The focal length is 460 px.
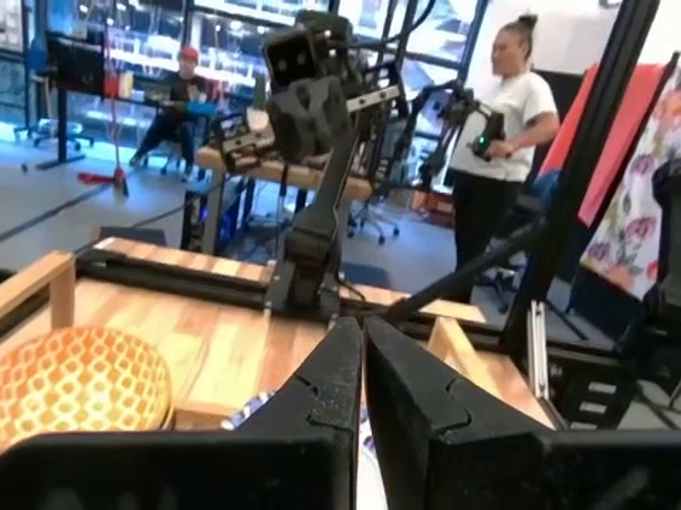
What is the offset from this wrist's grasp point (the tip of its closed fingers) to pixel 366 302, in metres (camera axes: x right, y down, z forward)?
(0.041, 0.066, 0.723)

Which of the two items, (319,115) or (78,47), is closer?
(319,115)

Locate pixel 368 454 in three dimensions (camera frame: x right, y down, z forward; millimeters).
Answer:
(26, 190, 435)

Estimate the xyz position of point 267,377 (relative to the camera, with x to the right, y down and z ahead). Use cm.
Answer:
(-9.6, 16.0, 59.3)

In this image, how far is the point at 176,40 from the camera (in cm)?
420.8

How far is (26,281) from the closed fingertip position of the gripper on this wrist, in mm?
361

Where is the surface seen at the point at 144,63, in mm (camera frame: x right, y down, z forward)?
(-1850, -1807, 4221)

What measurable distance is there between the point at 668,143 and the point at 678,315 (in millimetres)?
2974

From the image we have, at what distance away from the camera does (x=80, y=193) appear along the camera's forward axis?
383.9 cm

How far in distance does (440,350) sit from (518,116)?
208.7 centimetres

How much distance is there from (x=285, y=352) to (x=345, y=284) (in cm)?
23.2

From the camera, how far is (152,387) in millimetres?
337

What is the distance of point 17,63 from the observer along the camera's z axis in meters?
4.267

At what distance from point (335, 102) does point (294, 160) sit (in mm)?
66

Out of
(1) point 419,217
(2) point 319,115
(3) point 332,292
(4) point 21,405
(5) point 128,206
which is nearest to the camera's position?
(4) point 21,405

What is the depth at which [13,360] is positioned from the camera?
1.023ft

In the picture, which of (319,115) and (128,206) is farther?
(128,206)

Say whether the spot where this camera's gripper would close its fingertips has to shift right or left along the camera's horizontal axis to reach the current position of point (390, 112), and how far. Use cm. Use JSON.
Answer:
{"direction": "right", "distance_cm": 4.7}

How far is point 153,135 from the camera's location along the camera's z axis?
434.9 cm

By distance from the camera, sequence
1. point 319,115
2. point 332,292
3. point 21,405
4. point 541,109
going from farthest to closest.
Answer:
point 541,109 → point 332,292 → point 319,115 → point 21,405

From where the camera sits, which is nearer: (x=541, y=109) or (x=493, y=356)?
(x=493, y=356)

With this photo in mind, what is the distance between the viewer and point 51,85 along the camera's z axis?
4114 mm

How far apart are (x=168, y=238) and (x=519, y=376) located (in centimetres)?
292.6

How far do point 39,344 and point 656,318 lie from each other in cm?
84.2

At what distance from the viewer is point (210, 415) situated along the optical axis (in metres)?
0.486

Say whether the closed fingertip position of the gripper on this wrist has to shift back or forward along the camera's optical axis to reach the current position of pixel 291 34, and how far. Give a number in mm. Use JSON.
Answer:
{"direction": "forward", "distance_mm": 317}

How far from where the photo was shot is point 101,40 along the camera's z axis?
4045 millimetres
